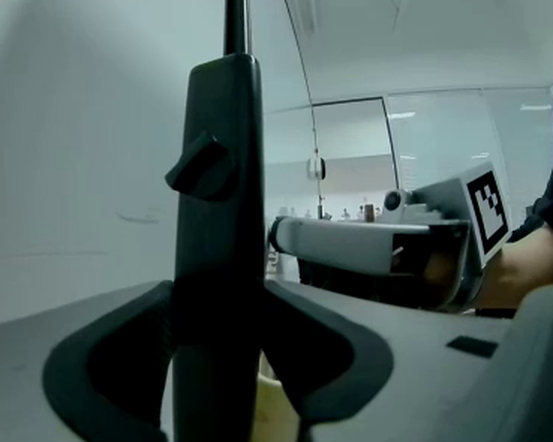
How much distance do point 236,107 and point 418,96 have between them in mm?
2825

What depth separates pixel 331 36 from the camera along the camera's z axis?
2145 millimetres

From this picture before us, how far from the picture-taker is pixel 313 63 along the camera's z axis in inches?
87.88

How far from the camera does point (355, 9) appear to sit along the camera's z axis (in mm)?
1961

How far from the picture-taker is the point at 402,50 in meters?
2.033

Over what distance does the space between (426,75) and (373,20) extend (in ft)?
2.975

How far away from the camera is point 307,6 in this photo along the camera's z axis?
6.111ft

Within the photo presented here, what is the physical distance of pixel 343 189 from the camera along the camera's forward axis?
242.0 centimetres

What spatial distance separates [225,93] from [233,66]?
1.5cm

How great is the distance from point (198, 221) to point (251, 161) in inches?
1.42

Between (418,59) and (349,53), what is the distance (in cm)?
79.9

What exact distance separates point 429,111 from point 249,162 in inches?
110.76

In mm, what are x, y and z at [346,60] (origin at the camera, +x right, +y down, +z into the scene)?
(883, -1737, 2166)

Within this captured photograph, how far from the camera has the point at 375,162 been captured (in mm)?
2313

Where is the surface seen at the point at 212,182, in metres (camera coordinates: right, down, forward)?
(-0.027, -0.016, 0.094)

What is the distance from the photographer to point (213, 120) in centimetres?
9.3

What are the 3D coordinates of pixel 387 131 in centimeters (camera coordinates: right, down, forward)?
(119.6, -88.0, 221.9)

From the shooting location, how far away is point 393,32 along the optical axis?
2012 millimetres
